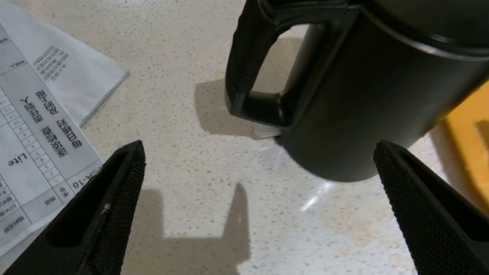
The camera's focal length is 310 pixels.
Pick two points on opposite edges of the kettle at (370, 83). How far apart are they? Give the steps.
True size ≈ 15.6 cm
Endpoints: (225, 83), (482, 83)
Apparent size = 482 − 225 = 257 px
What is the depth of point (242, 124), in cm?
32.8
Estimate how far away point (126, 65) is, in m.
0.348
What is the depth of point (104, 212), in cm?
8.3
